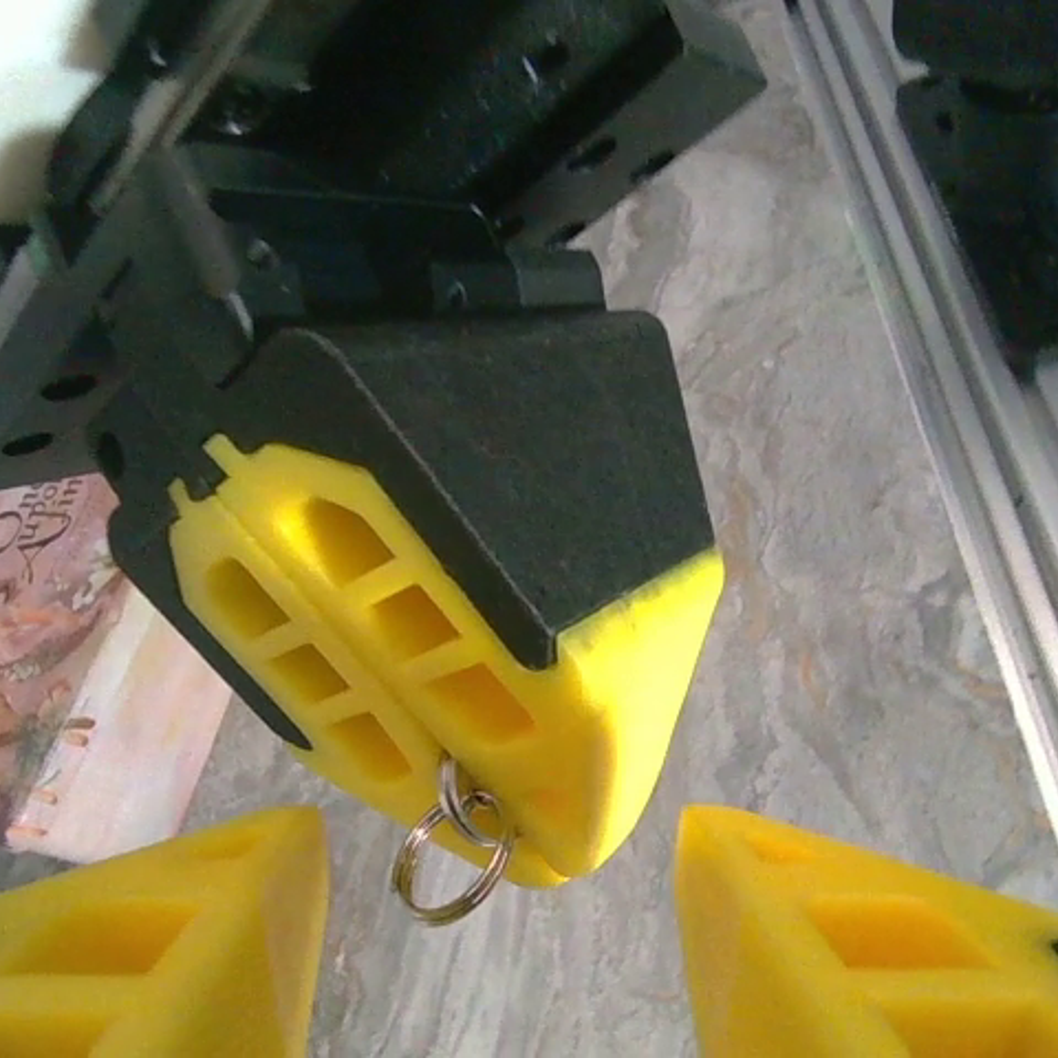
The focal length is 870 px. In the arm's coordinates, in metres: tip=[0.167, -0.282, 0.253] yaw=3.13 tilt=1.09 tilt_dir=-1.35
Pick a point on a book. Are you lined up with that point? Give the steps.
Book: pixel (7, 699)
Going straight down, the gripper lands at: (526, 870)
Gap right in the picture ≈ -0.286 m
Gap up in the picture ≈ 0.118 m
Picture right, in the arm's axes = (cos(yaw), sin(yaw)) = (cos(3.13), sin(3.13)) = (-1.000, 0.012)
Picture up, in the arm's axes = (-sin(yaw), cos(yaw)) = (-0.012, -1.000)
Move = gap right × picture right + gap up × picture up = -0.286 × (-1.000, 0.012) + 0.118 × (-0.012, -1.000) = (0.285, -0.121) m
Goal = tip + move = (0.167, -0.282) + (0.285, -0.121) = (0.452, -0.403) m
Length of the move = √(0.285² + (-0.121)²) = 0.310 m
Lined up (within 0.02 m)? 0.310 ≥ 0.02, so no
